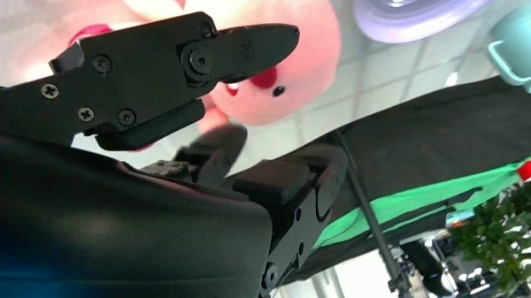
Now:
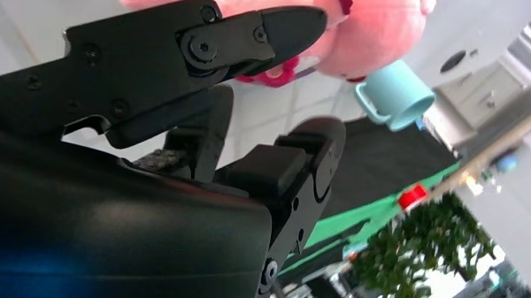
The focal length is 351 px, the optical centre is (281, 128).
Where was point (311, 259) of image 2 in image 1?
[414, 222]
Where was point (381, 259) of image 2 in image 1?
[484, 231]
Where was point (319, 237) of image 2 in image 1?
[424, 202]
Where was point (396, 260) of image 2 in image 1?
[502, 234]
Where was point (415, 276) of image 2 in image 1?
[524, 252]
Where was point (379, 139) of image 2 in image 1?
[499, 103]
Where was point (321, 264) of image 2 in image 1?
[422, 229]
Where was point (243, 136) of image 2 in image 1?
[362, 97]
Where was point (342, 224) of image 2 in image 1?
[450, 191]
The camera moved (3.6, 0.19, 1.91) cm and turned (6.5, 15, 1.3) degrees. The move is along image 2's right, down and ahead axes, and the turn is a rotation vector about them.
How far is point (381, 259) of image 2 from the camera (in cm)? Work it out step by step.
Match in image 1: (484, 231)
Lens distortion: small
Without the rotation = (484, 231) rotated by (-6.5, -15, -1.3) degrees = (383, 259)
Parallax in x = 383 - 381 = 2 px, too small to triangulate
Depth by eye ~ 384.1 cm
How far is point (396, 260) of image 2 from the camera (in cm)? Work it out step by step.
Match in image 1: (502, 234)
Lens distortion: small
Without the rotation = (502, 234) rotated by (-6.5, -15, -1.3) degrees = (398, 260)
Parallax in x = 398 - 396 = 2 px, too small to triangulate
Depth by eye ~ 377.0 cm
